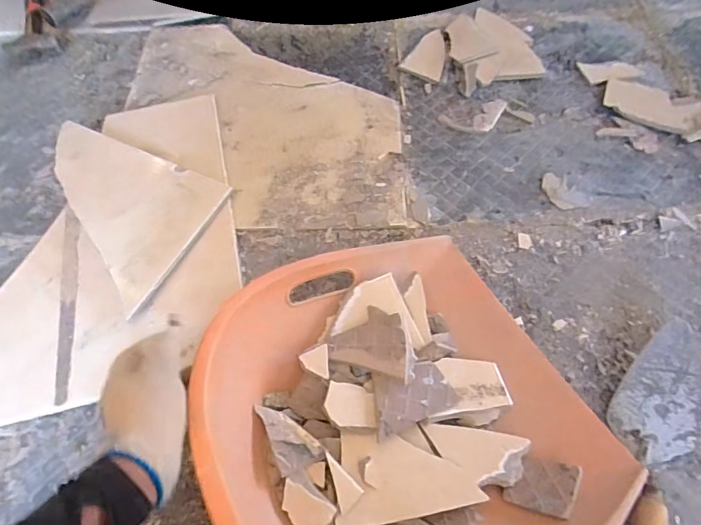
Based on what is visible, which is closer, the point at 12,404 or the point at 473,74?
the point at 12,404

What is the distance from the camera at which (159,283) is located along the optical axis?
23.74 inches

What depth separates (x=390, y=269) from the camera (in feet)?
1.94

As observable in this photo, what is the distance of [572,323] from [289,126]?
540mm

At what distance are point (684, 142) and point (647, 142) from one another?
0.185ft

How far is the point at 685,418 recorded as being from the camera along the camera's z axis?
20.04 inches

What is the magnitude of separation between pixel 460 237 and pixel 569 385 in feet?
0.80

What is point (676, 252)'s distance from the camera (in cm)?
63.5

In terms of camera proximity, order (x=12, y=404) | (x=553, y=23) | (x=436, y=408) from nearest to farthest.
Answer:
(x=436, y=408)
(x=12, y=404)
(x=553, y=23)

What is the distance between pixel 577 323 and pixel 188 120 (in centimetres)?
69.4

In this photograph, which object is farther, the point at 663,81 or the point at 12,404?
the point at 663,81

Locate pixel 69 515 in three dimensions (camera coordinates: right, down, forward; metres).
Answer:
(-0.184, 0.166, 0.292)

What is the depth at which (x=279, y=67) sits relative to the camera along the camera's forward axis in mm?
844

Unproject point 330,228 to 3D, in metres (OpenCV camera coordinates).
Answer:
(-0.030, -0.051, 0.671)

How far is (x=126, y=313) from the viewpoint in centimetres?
58.7

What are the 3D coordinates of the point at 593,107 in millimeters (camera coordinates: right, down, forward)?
(417, -267, 766)

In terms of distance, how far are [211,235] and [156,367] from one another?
1.002 ft

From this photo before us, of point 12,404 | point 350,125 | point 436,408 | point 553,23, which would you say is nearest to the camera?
point 436,408

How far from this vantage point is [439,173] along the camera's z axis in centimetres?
71.9

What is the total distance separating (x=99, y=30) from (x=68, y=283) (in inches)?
24.01

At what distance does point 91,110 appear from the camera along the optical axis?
0.83m

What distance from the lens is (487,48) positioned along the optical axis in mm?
808
